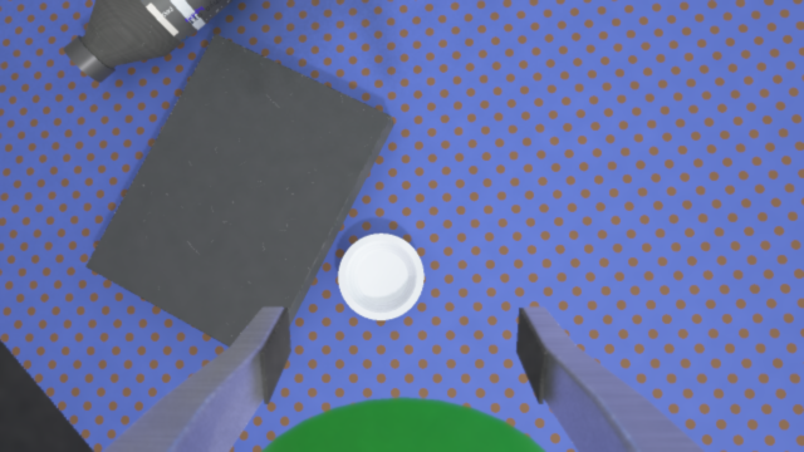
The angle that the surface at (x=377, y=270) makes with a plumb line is 90 deg.
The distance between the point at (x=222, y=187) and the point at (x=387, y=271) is 12.7 cm.
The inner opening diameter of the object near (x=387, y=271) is 4.8 cm.
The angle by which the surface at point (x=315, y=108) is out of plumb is 90 deg.
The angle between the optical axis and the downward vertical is 8 deg.
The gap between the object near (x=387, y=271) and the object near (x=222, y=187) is 1.4 cm.
